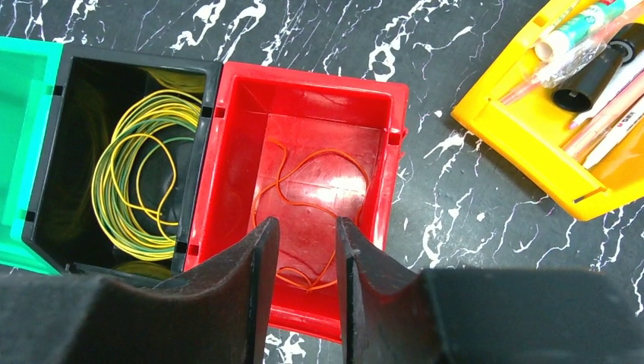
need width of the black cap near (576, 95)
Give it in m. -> 0.021
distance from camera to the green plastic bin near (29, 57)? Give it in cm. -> 24.4
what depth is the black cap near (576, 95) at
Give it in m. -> 0.253
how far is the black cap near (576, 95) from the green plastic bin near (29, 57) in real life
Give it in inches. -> 16.4
